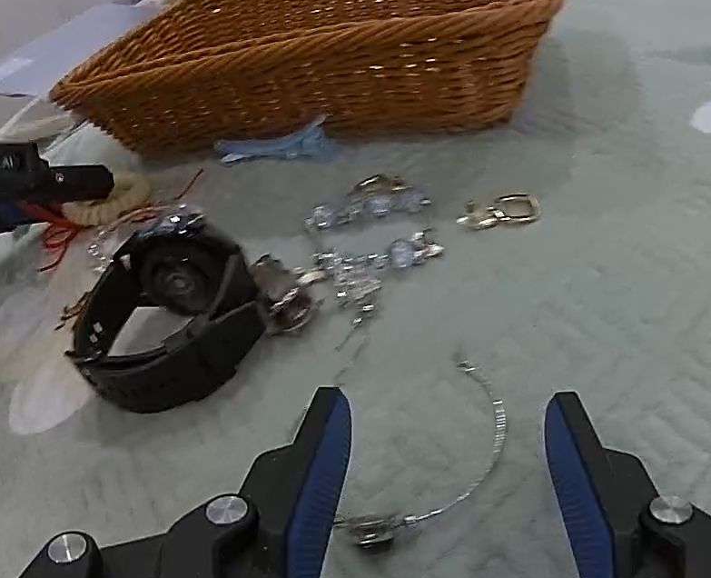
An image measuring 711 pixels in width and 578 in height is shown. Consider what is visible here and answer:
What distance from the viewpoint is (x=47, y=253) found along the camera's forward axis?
0.279 metres

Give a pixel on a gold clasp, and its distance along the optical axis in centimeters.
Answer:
[500,211], 20.0 centimeters

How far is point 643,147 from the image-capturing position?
20.7 cm

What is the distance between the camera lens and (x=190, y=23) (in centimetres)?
38.9

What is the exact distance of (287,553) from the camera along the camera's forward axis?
7.6 cm

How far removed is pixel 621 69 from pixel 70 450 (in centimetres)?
31.6

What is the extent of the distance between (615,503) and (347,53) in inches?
7.60

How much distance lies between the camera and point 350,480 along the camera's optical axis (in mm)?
140

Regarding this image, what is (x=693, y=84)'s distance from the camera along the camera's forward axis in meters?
0.237

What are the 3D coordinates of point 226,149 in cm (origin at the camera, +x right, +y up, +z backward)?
(-7.0, 7.2, -28.5)

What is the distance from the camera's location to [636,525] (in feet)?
0.230

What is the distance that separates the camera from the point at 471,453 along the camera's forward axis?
0.444 ft

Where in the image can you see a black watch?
[178, 311]

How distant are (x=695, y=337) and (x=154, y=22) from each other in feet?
1.294

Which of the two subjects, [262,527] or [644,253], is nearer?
[262,527]

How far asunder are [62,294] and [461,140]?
20.3 centimetres

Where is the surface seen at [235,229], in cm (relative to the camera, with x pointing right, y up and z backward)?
(-5.3, 2.5, -24.0)

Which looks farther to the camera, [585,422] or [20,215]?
[20,215]

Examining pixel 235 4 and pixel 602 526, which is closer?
pixel 602 526

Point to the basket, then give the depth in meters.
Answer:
[341, 47], 0.209 meters

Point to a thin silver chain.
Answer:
(491,457)
